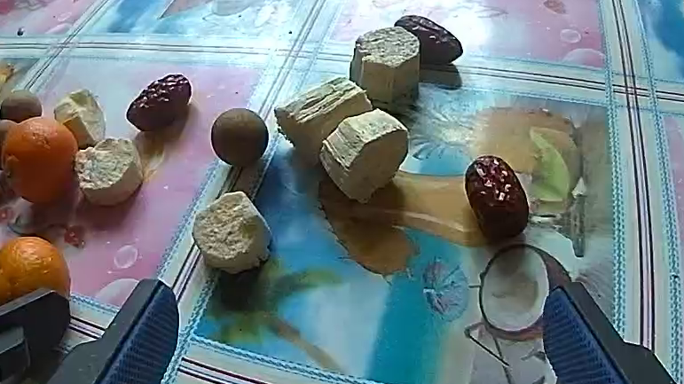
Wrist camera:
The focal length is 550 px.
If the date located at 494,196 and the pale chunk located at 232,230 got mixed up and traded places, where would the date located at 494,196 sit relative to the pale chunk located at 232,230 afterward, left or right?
left
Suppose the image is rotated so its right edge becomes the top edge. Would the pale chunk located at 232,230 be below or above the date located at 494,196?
below
